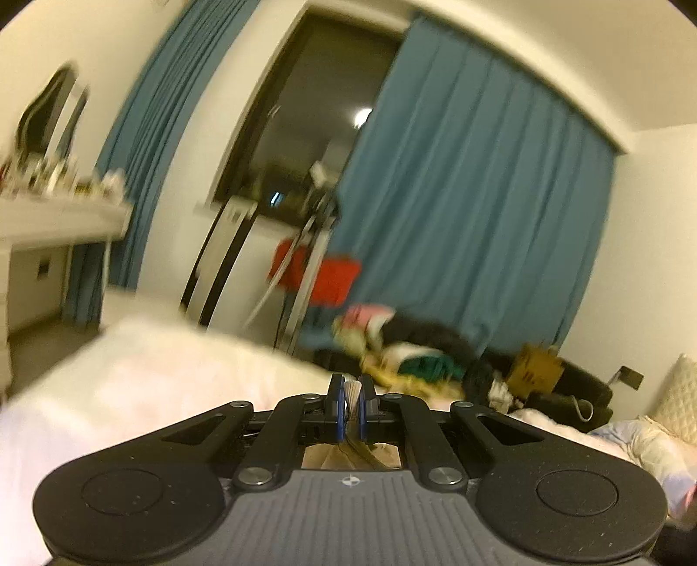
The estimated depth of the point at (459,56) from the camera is 1.39 m.
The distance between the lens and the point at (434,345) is 1.34 m.
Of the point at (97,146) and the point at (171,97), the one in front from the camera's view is the point at (97,146).
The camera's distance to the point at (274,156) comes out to 1.68 m.
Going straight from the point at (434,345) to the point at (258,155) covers 1.39 m.
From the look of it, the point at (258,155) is 1.66 m from the camera.
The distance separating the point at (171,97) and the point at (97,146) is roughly 0.49 m.
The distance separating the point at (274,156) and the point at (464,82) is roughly 1.18 m.
